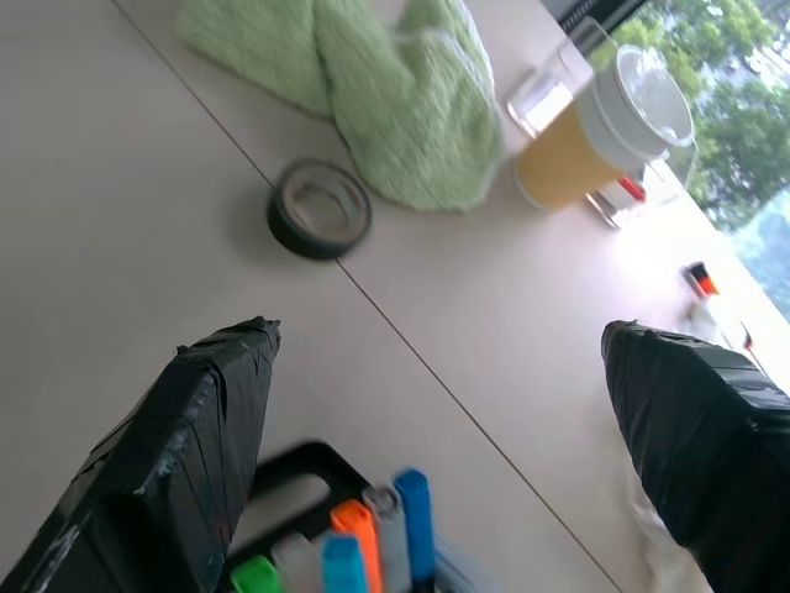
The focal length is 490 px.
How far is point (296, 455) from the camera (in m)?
0.201
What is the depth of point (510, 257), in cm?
33.2
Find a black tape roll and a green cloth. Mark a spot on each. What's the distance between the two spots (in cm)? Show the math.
Black tape roll: at (319, 216), depth ≈ 24.4 cm
Green cloth: at (404, 92), depth ≈ 26.6 cm
Difference in the image plane ≈ 8.4 cm
Depth difference = 26.6 - 24.4 = 2.2 cm
Distance = √(difference in the image plane² + depth difference²) = √(8.4² + 2.2²) = 8.7 cm
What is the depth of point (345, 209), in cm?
25.5
